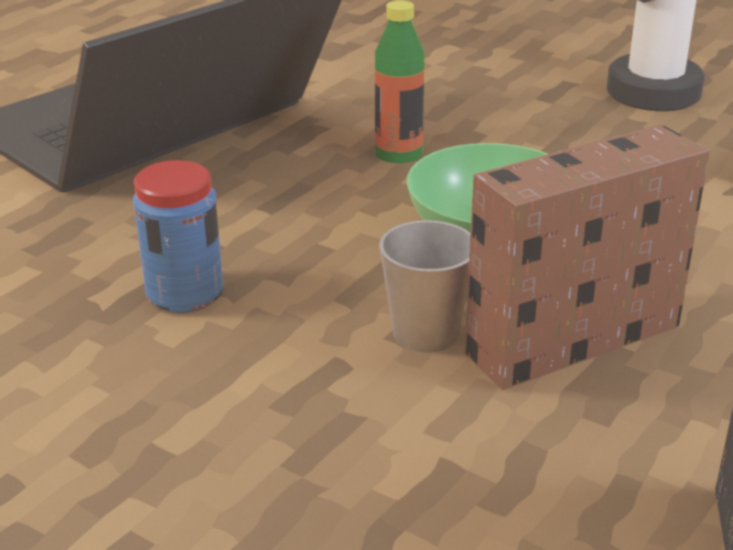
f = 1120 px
Query: Tell me how far into the scene the bottle seen at x=399, y=88 sits, measured from the camera.
[1] 2.2m
[2] 1.3m
Result: 2
Query: Tell me how far into the scene the box seen at x=580, y=251 sits, measured from the camera.
[1] 0.9m
[2] 1.6m
Result: 1
Query: Tell me how far into the scene the cup seen at x=423, y=291 sits, measured from the camera.
[1] 0.2m
[2] 1.0m
[3] 2.0m
[4] 0.5m
Result: 2
Query: Tell me how far into the scene point x=587, y=413 sits, measured from the camera.
[1] 0.9m
[2] 0.4m
[3] 1.4m
[4] 0.6m
Result: 1
Query: Tell me how far into the scene the laptop seen at x=167, y=88 sits, measured from the camera.
[1] 0.2m
[2] 0.7m
[3] 0.4m
[4] 1.2m
Result: 4
Query: Tell me how far into the scene point x=510, y=132 sits, measured from the camera.
[1] 3.0m
[2] 1.4m
Result: 2
Query: Based on this photo, what's the distance between the cup seen at x=423, y=291 and the laptop seen at x=167, y=88?
[1] 0.9m
[2] 0.4m
Result: 2
Query: Please give distance of the bottle seen at x=399, y=88 from the box seen at x=580, y=251.
[1] 0.2m
[2] 0.4m
[3] 0.8m
Result: 2
